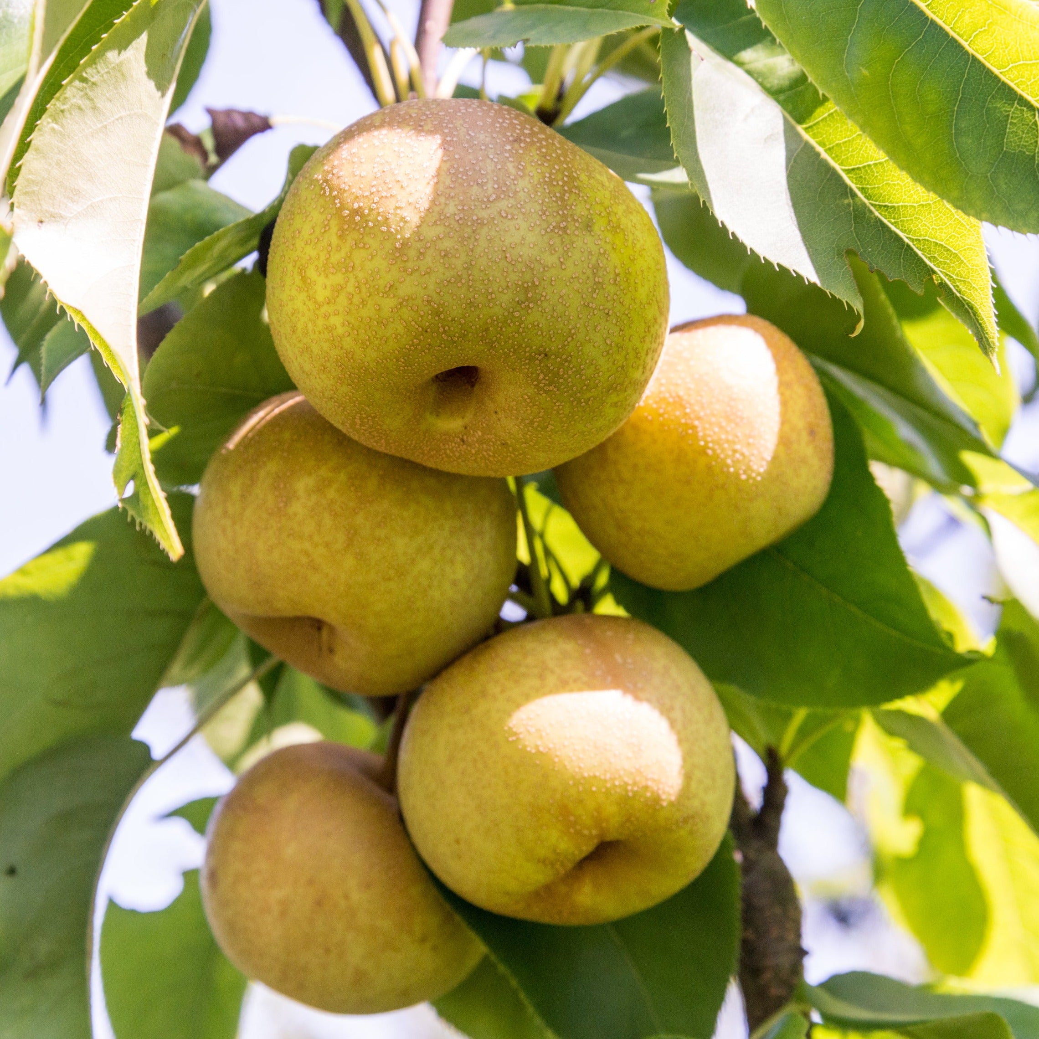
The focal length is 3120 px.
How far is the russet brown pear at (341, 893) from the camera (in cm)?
68.4
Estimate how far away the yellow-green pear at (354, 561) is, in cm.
65.8
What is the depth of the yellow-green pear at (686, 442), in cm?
67.1
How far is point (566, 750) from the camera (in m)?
0.652
